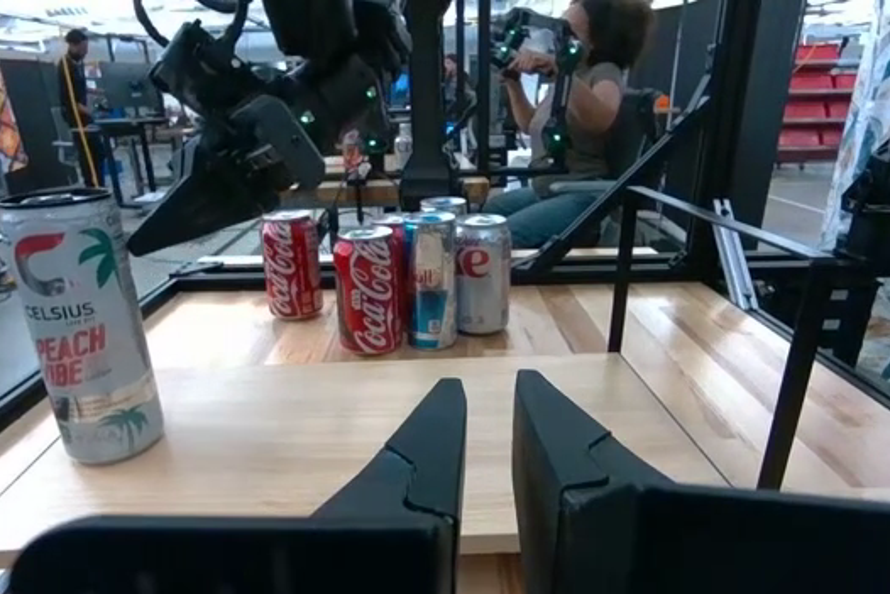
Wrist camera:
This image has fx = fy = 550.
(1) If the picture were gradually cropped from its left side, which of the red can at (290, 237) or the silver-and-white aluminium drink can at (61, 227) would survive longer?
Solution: the red can
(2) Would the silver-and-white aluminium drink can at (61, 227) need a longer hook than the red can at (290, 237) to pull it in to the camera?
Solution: no
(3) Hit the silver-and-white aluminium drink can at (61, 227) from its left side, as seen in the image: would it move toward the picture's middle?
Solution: yes
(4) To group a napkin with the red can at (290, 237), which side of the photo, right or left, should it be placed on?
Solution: left
